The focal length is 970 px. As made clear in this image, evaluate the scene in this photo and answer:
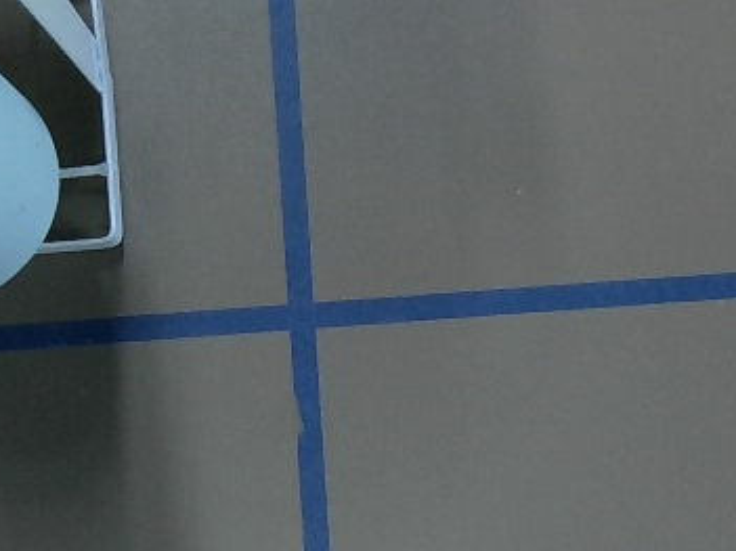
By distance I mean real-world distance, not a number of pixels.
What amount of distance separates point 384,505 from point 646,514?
0.326 feet

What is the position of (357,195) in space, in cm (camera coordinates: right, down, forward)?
(-0.4, -3.0, 37.1)

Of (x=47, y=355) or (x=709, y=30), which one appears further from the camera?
(x=709, y=30)

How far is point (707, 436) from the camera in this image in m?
0.372

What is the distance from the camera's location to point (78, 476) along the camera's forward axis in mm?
356

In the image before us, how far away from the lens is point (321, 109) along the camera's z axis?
37.3 centimetres

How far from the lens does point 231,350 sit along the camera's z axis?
0.364 m

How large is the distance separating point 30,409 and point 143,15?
0.511 ft

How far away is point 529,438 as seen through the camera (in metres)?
0.368

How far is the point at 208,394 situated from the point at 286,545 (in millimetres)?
64

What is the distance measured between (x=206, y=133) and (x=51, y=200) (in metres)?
0.095

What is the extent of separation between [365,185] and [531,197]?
0.063m

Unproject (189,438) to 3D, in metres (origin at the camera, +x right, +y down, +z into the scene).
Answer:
(-0.067, 0.062, 0.360)

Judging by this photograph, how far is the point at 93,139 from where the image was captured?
1.201ft

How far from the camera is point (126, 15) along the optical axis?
0.371m

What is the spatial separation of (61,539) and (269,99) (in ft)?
0.603

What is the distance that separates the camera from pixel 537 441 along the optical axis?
368 millimetres

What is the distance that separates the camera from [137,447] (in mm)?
358

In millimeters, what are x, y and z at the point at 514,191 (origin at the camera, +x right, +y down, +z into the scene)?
(56, -32, 375)
